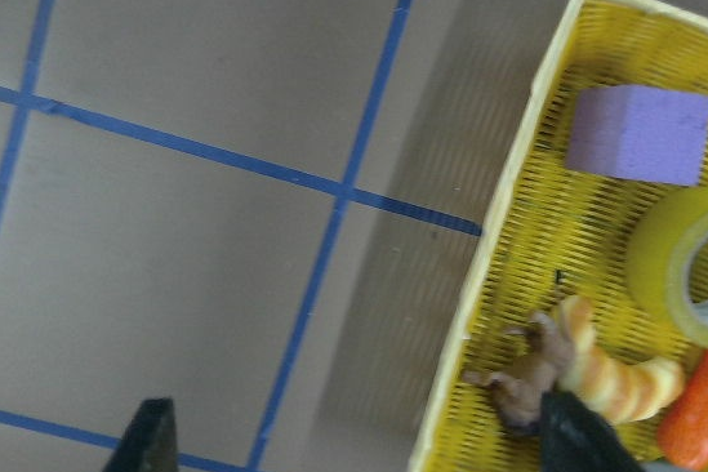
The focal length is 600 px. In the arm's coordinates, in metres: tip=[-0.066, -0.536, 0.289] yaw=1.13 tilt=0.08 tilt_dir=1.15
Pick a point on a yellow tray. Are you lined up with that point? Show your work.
Yellow tray: pixel (555, 218)
Spot straight below the gripper: (300, 232)
Gap right in the image: about 0.195 m
Gap up in the image: about 0.004 m
Image right, in the arm's axes = (cos(yaw), sin(yaw)) = (cos(1.13), sin(1.13)) = (0.427, 0.904)
Image up, in the arm's axes = (-sin(yaw), cos(yaw)) = (-0.904, 0.427)
Move = gap right * image right + gap up * image up = 0.195 * (0.427, 0.904) + 0.004 * (-0.904, 0.427) = (0.080, 0.178) m
New position = tip + move = (-0.066, -0.536) + (0.080, 0.178) = (0.014, -0.358) m
Length of the move = sqrt(0.080^2 + 0.178^2) = 0.195 m
Lined up (within 0.02 m)? 0.195 >= 0.02, so no
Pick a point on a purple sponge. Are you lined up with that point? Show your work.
Purple sponge: pixel (640, 133)
Spot straight below the gripper: (300, 232)
Gap right in the image: about 0.214 m
Gap up in the image: about 0.069 m
Image right, in the arm's axes = (cos(yaw), sin(yaw)) = (cos(1.13), sin(1.13)) = (0.427, 0.904)
Image up, in the arm's axes = (-sin(yaw), cos(yaw)) = (-0.904, 0.427)
Move = gap right * image right + gap up * image up = 0.214 * (0.427, 0.904) + 0.069 * (-0.904, 0.427) = (0.029, 0.223) m
New position = tip + move = (-0.066, -0.536) + (0.029, 0.223) = (-0.037, -0.313) m
Length of the move = sqrt(0.029^2 + 0.223^2) = 0.225 m
Lined up (within 0.02 m)? 0.225 >= 0.02, so no
